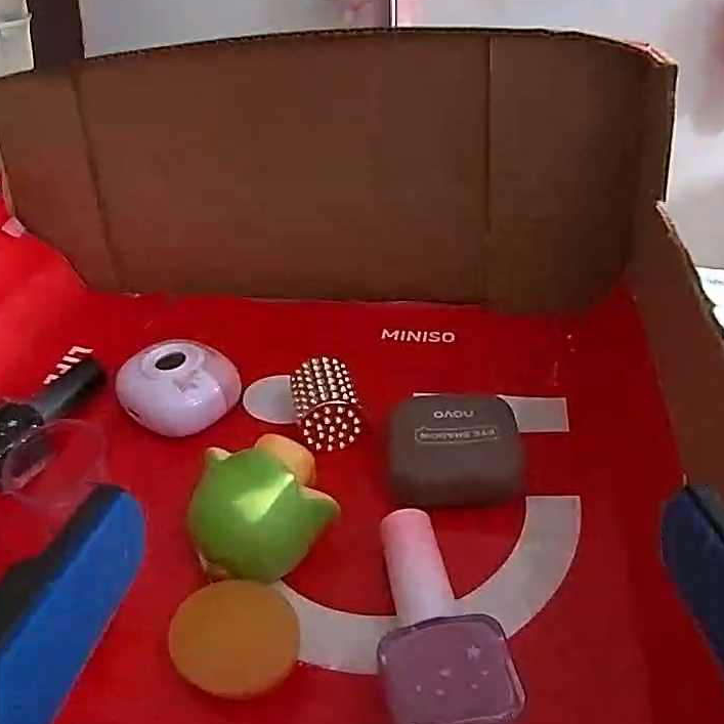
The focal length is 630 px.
Prompt: Which of the cardboard box or the green toy is the shorter distance from the camera?
[A] the cardboard box [B] the green toy
Response: [B] the green toy

Prompt: What's the distance from my viewpoint to the orange disc?
[A] 13in [B] 3in [C] 1in [D] 6in
Response: [D] 6in

Prompt: how far is the brown compact near [456, 451] from the pink nail polish bottle near [445, 645] in real life
[A] 3in [B] 2in
Response: [A] 3in

Prompt: Which of the gold studded cylinder and the pink nail polish bottle is at the greater distance from the camera?
[A] the gold studded cylinder [B] the pink nail polish bottle
Response: [A] the gold studded cylinder

